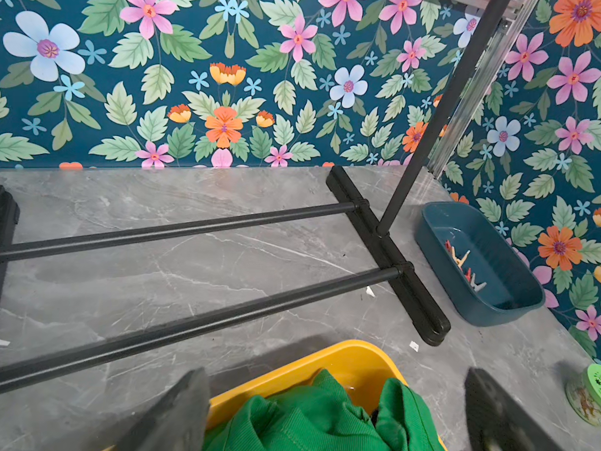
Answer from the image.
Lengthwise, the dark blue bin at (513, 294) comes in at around 26.2 cm.
